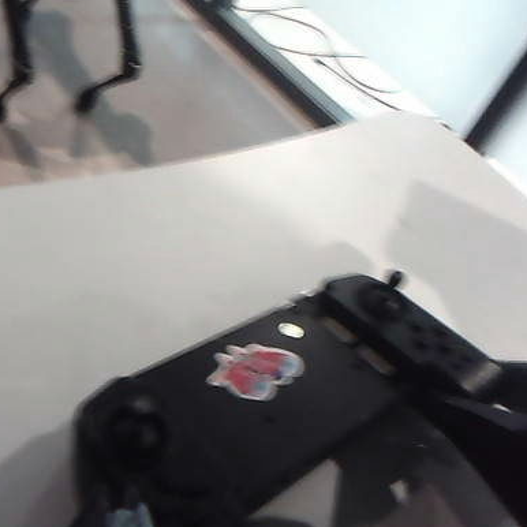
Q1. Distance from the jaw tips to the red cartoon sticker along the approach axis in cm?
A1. Approx. 19.2 centimeters

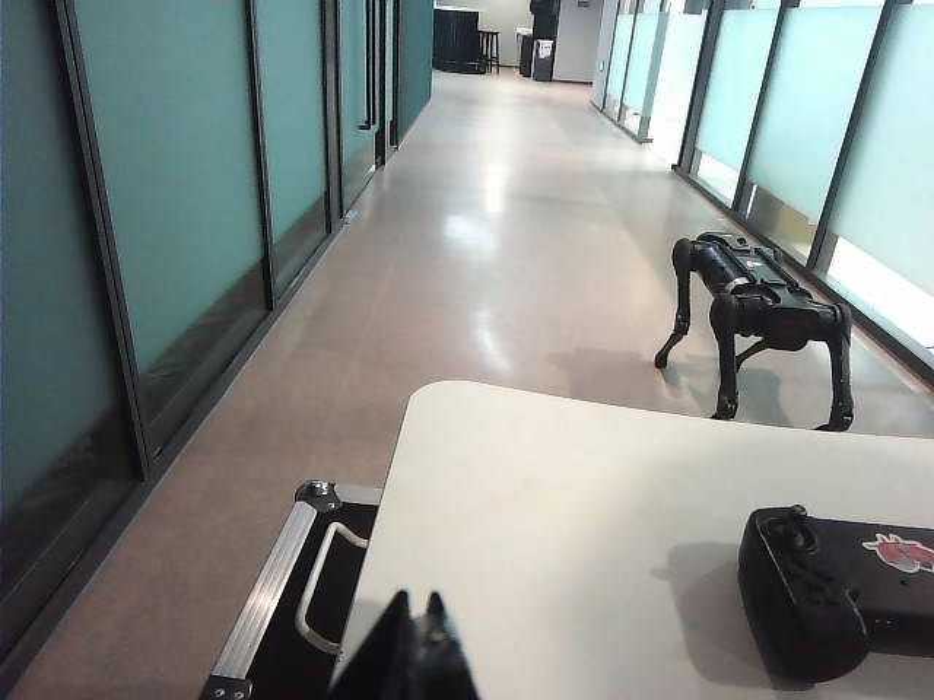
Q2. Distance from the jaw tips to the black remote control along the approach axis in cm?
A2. Approx. 19.6 centimeters

